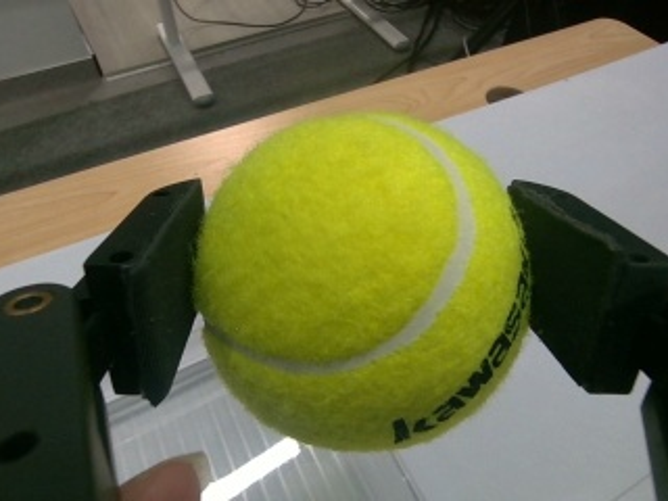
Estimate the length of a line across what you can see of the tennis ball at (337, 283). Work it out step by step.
Physical size ≈ 6.6 cm
Endpoints: (197, 298), (527, 265)
Size in pixels = √((527 - 197)² + (298 - 265)²) = 332 px
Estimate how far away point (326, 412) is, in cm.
8.1
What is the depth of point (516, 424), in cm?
25.9
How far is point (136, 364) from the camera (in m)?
0.08
